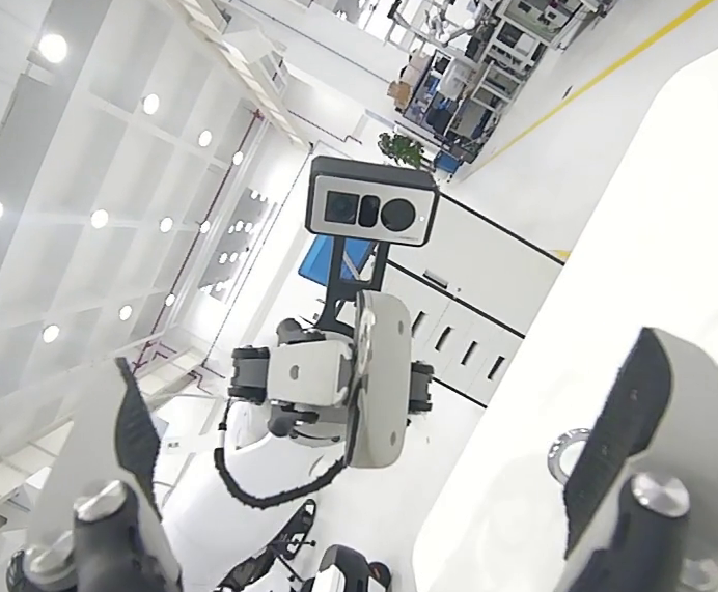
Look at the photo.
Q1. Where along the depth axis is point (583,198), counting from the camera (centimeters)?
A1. 270.5 centimeters.

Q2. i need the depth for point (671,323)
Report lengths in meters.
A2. 0.328 meters.

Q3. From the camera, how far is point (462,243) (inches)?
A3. 81.7 inches.

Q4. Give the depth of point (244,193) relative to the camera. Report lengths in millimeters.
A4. 6461 millimeters.

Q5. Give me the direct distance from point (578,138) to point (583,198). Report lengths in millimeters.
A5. 829 millimeters.

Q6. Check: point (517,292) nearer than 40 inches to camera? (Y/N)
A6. N.

